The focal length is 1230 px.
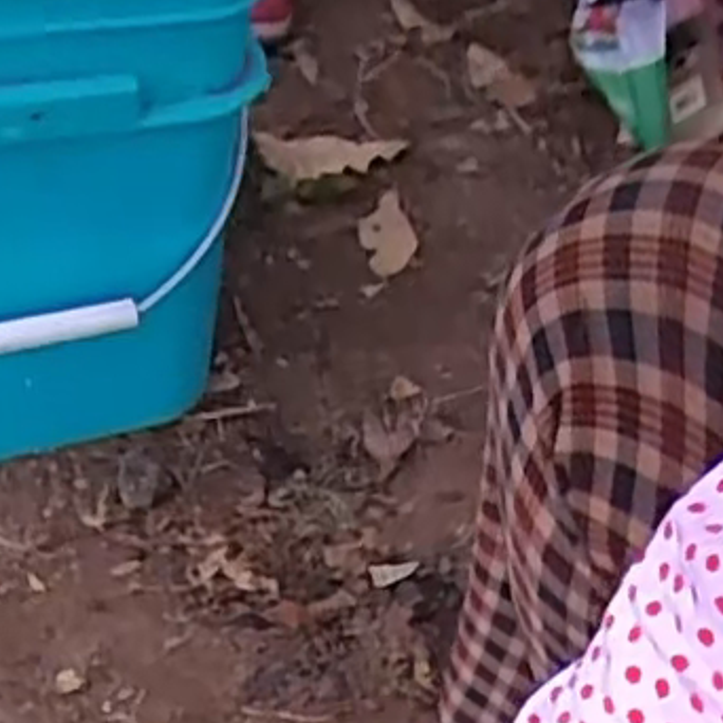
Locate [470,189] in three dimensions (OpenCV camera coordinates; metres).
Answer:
(0.110, -0.172, 1.253)

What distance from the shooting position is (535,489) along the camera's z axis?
1.330ft

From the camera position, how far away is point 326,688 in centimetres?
74.4

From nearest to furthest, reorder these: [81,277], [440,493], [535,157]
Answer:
[81,277], [440,493], [535,157]

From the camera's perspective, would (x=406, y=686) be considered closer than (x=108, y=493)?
Yes

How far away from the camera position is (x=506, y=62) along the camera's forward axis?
1564mm

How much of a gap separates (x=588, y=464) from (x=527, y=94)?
1187mm

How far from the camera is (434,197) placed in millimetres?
1235

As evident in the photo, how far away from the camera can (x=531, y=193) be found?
1233mm

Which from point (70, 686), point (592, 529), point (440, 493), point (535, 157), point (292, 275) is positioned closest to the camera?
point (592, 529)

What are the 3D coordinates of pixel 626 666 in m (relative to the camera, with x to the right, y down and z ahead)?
(0.077, 0.088, 0.344)

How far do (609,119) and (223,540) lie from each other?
775mm

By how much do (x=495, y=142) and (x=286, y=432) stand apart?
1.751ft

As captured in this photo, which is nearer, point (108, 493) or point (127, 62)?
point (127, 62)

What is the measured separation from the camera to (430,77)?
60.61 inches

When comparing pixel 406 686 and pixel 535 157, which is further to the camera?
pixel 535 157

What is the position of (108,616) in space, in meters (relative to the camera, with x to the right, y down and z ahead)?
(-0.162, 0.163, 0.783)

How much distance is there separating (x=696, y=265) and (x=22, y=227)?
0.515m

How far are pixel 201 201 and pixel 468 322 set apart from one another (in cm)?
30.9

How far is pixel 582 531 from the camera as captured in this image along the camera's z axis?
0.392 meters

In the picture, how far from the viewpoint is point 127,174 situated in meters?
0.777

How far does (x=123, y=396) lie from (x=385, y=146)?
50.4 centimetres

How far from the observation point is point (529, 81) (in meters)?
1.539
